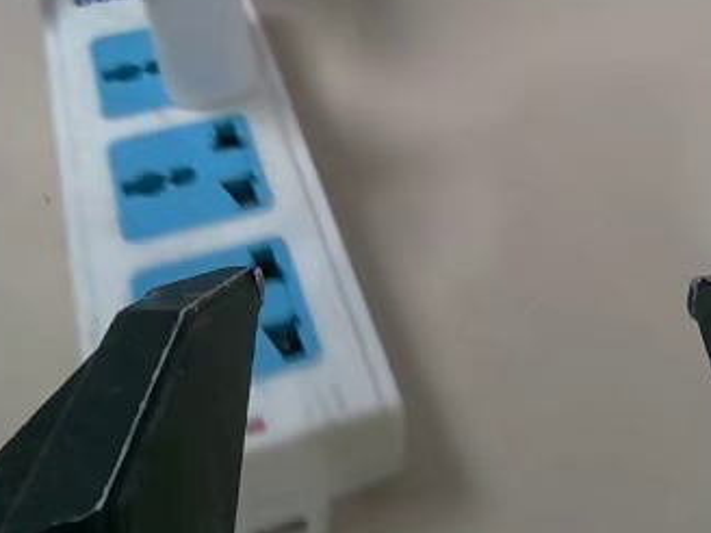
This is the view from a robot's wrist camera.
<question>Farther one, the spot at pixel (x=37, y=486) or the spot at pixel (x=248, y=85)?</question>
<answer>The spot at pixel (x=248, y=85) is more distant.</answer>
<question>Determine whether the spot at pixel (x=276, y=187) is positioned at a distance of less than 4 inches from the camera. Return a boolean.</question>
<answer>False</answer>
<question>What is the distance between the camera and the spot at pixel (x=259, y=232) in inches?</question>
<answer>7.4 inches or so.</answer>
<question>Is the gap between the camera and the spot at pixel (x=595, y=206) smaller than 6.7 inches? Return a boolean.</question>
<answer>False</answer>
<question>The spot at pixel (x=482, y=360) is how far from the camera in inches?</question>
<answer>It's 7.9 inches away.</answer>
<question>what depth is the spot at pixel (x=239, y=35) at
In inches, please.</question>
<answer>Roughly 8.0 inches.</answer>
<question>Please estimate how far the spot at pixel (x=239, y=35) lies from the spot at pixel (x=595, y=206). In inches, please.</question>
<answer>It comes to 4.0 inches.</answer>
